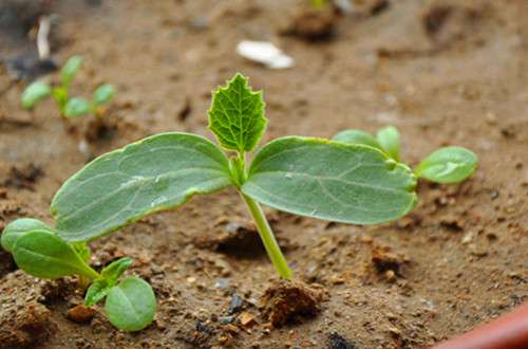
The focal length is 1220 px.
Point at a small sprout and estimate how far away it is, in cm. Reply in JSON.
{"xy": [429, 165], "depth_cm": 28.5}
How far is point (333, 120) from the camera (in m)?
0.342
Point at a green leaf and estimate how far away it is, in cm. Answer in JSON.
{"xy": [136, 183], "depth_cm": 24.4}
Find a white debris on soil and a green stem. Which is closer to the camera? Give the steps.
White debris on soil: pixel (264, 54), depth ≈ 37.2 cm
Green stem: pixel (268, 238), depth ≈ 26.0 cm
Comparison: 26.0 < 37.2
Closer: green stem
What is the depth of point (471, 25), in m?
0.380
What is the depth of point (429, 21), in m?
0.385
